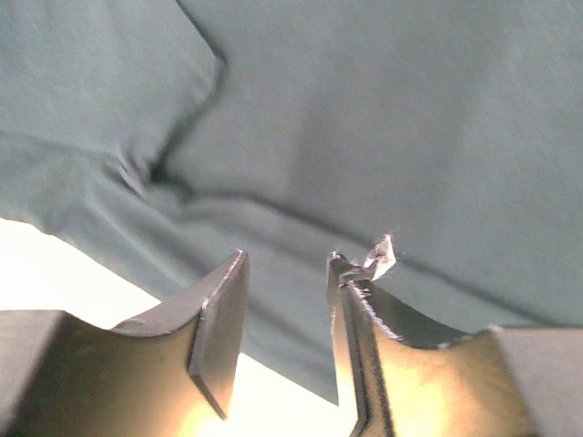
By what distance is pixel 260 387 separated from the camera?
0.262 metres

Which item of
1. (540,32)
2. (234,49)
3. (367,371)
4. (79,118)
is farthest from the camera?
(79,118)

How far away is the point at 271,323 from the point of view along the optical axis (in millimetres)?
249

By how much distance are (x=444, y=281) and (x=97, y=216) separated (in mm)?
245

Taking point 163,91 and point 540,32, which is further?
point 163,91

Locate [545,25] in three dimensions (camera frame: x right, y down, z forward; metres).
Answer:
(0.127, -0.097, 0.178)

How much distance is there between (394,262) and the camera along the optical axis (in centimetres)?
22.0

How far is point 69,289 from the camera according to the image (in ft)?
0.925

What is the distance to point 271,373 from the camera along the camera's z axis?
0.845 feet

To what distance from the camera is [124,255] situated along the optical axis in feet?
0.863

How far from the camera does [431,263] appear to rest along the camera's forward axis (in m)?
0.216

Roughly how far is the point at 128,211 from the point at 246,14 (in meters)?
0.154

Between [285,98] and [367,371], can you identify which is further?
[285,98]

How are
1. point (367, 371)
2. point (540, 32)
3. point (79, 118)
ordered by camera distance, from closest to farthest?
point (367, 371)
point (540, 32)
point (79, 118)

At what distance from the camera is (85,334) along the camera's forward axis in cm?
4.0

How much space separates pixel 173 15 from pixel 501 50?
18.9 centimetres

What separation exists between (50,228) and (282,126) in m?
0.199

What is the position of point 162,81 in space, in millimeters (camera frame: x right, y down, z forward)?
(-84, -88, 228)

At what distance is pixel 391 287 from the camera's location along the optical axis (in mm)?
225

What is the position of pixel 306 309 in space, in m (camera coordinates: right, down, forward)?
(0.009, 0.061, 0.241)

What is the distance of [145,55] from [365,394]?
234 mm

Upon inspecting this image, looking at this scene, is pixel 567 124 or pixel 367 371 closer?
pixel 367 371

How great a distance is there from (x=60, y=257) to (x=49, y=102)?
0.116 meters
